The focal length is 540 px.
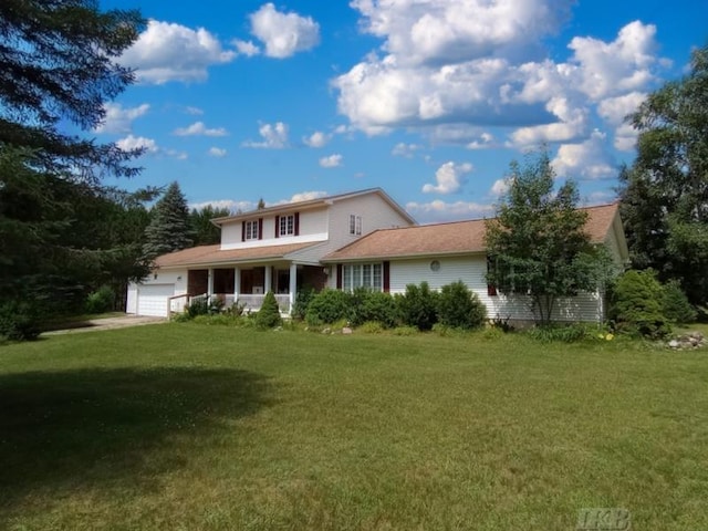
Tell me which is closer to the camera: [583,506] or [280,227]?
[583,506]

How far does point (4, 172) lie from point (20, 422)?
4221 mm

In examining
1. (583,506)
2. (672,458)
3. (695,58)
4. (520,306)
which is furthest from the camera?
(695,58)

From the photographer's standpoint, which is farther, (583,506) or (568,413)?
(568,413)

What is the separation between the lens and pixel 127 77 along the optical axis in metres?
7.02

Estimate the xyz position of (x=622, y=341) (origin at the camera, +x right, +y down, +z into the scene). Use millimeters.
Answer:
(7346, 2075, 14914)

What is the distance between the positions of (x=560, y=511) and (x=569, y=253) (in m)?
13.7

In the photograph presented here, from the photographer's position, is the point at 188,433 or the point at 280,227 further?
the point at 280,227

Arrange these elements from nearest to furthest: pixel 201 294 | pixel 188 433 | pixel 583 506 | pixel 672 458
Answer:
1. pixel 583 506
2. pixel 672 458
3. pixel 188 433
4. pixel 201 294

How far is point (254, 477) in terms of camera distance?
480 centimetres

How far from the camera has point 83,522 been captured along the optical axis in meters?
3.92

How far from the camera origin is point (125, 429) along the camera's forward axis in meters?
6.35

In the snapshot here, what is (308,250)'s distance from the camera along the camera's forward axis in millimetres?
23266

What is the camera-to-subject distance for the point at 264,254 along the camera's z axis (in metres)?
24.3

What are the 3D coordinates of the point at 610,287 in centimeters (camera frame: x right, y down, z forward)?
(804, 68, 1709)

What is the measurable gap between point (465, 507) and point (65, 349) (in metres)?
14.1

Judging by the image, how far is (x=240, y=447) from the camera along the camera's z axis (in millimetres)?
5641

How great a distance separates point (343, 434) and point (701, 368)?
8.69 meters

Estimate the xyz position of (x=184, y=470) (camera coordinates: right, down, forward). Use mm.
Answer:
(-1547, 1869, 4961)

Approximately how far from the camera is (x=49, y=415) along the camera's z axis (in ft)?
23.4

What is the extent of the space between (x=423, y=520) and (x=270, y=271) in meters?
21.8

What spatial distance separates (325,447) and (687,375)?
8012 mm

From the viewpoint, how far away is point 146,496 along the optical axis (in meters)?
4.38
